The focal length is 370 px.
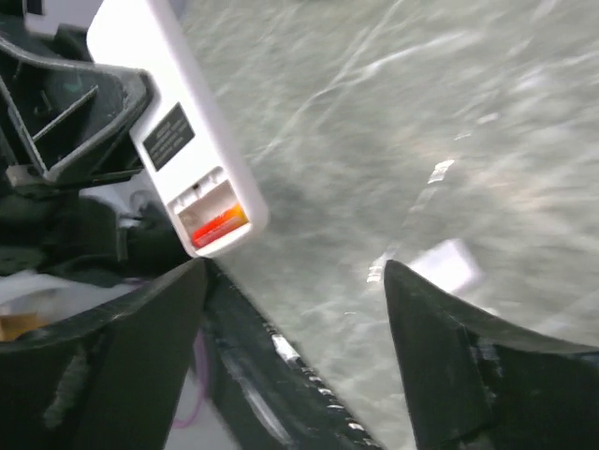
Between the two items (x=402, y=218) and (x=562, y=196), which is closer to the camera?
(x=562, y=196)

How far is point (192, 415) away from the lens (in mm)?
406

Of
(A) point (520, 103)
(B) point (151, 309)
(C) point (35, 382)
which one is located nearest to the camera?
(C) point (35, 382)

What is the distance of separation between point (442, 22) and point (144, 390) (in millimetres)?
344

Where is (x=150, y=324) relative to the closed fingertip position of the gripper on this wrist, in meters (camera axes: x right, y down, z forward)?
(-0.036, 0.009, -0.052)

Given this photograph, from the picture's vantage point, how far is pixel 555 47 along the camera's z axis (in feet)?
0.84

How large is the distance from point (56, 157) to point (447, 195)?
0.26 meters

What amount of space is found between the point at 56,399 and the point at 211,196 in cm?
12.2

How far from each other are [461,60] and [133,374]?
12.42 inches

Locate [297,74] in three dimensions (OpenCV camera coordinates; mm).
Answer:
(-10, -163, 405)

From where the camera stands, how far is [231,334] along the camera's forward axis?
398 mm

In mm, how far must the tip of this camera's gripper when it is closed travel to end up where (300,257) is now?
212

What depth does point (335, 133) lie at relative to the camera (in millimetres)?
360

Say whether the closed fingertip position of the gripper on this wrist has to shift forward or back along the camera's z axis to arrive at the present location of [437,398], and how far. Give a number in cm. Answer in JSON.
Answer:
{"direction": "back", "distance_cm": 6.1}

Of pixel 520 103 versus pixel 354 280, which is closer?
pixel 520 103

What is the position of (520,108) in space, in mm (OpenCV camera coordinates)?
(155, -83, 264)

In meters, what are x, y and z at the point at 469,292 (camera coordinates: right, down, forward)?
(0.118, 0.051, 0.265)

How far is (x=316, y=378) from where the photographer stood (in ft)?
1.07

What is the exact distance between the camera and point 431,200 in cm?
29.2

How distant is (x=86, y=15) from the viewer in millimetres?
529

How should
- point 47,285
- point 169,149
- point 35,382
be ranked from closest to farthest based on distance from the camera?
1. point 35,382
2. point 169,149
3. point 47,285

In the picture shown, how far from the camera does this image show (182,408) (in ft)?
1.39

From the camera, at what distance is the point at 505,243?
0.26 meters

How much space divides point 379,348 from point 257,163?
0.24 m

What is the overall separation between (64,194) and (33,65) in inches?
3.92

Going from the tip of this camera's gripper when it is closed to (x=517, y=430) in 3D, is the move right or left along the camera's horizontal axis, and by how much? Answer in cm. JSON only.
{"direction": "right", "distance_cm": 4.0}

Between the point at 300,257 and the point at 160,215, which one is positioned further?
the point at 160,215
